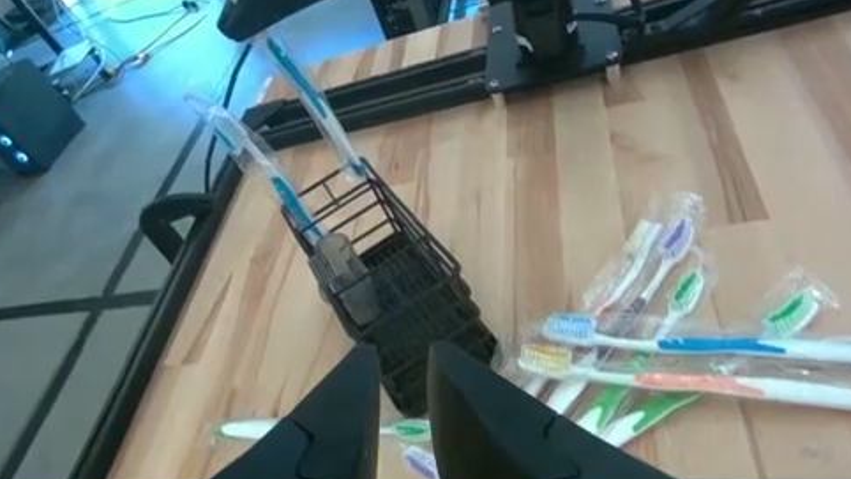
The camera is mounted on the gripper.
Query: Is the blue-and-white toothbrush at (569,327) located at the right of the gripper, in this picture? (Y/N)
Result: Y
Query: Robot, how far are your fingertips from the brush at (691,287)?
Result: Roughly 319 millimetres
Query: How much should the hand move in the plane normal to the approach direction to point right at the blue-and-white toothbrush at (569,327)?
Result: Right: 120 millimetres / down: 102 millimetres
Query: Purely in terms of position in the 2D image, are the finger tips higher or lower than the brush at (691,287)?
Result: Lower
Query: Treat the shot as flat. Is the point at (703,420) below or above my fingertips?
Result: Below
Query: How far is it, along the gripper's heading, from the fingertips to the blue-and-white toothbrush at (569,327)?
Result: Roughly 217 millimetres
